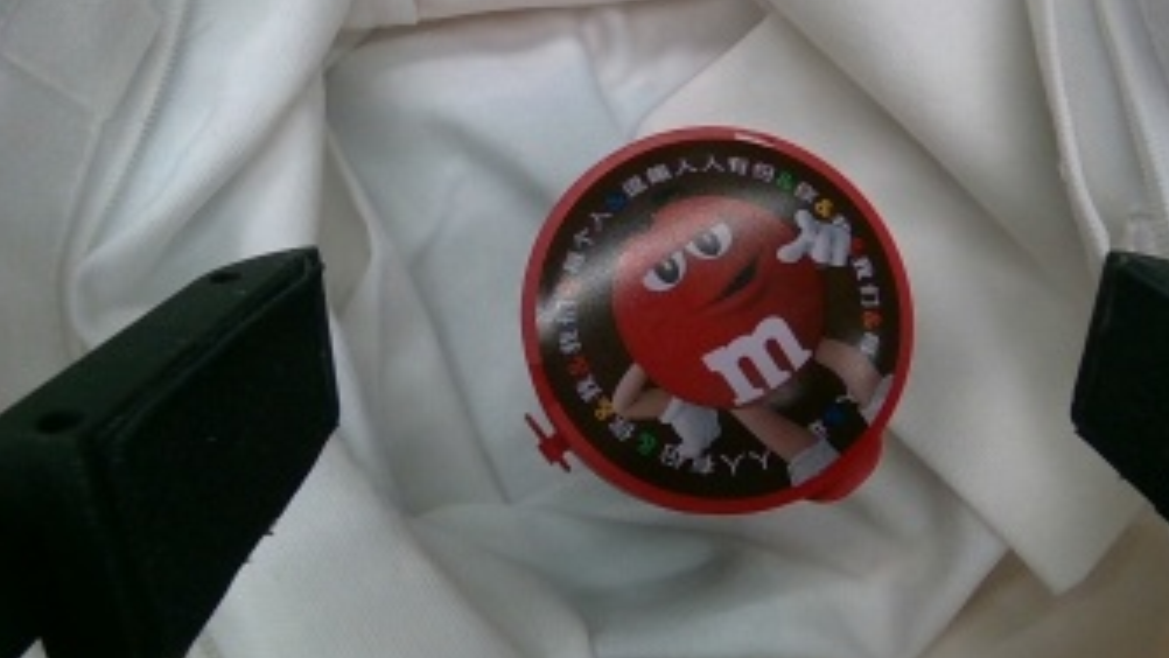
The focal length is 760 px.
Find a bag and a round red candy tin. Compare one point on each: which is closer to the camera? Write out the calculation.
Bag: at (302, 50), depth ≈ 16.8 cm
Round red candy tin: at (719, 313), depth ≈ 12.1 cm
Depths: 12.1 < 16.8
Answer: round red candy tin
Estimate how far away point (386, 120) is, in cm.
21.1
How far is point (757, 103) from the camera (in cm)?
21.0
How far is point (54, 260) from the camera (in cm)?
14.0
